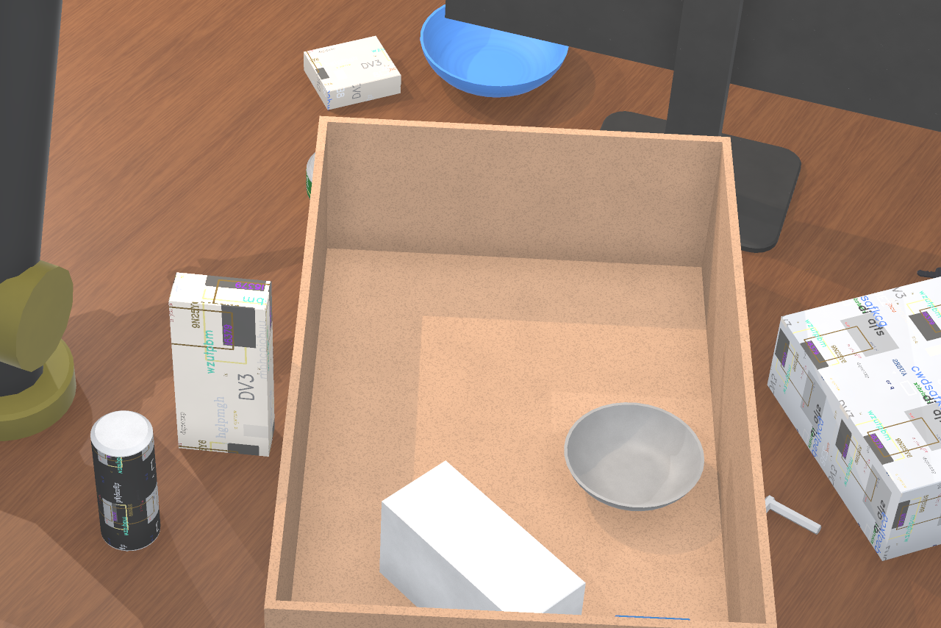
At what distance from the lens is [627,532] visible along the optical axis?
199.6 cm

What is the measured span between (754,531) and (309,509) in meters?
0.43

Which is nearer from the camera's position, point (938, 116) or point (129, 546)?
point (129, 546)

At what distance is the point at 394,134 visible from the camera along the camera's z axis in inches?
84.17

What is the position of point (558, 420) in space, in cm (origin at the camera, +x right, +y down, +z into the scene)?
(8.3, 10.1, 209.1)

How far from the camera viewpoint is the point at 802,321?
2.07 m

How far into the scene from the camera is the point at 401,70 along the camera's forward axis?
2464mm

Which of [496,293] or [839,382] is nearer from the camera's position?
[839,382]

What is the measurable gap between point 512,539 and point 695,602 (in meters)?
0.19

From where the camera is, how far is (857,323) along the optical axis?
6.799 feet

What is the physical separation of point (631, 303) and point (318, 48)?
492 mm

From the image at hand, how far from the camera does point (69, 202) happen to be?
7.484 feet

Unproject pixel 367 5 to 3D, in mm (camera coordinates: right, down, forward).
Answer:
(-120, -357, 2546)

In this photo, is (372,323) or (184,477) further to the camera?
(372,323)

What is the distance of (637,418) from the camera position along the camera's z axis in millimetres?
2068

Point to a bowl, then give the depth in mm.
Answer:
(487, 57), 2481 mm

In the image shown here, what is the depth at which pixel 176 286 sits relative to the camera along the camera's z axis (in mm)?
1924

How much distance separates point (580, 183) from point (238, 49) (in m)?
0.51

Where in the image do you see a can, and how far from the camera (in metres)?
(126, 479), 1.886 metres
